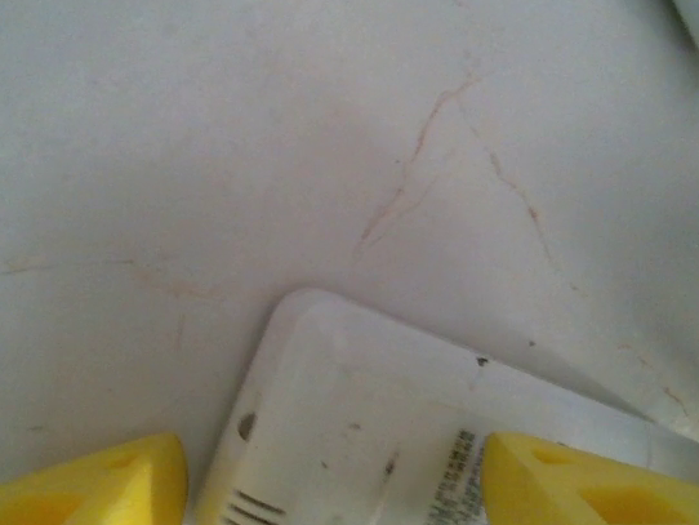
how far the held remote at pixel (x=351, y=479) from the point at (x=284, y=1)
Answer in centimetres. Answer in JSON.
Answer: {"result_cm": 8.5}
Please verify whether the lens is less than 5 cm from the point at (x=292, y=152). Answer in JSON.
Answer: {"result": false}
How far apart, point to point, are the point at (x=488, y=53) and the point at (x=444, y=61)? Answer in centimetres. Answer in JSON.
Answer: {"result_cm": 1.1}
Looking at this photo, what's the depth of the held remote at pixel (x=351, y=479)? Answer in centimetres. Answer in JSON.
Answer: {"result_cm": 8.4}
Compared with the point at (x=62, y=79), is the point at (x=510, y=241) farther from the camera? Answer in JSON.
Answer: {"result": true}
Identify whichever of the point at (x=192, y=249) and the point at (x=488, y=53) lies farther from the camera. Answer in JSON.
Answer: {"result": "point at (x=488, y=53)"}
